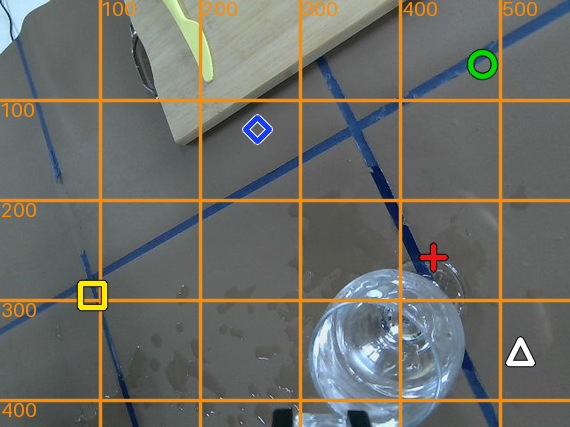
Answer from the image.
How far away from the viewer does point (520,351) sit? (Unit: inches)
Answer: 13.2 in
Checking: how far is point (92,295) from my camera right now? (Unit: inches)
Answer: 21.6 in
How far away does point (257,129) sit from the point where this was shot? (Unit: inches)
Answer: 17.6 in
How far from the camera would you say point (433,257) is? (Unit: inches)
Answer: 14.4 in
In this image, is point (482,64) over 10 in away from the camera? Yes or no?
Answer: yes
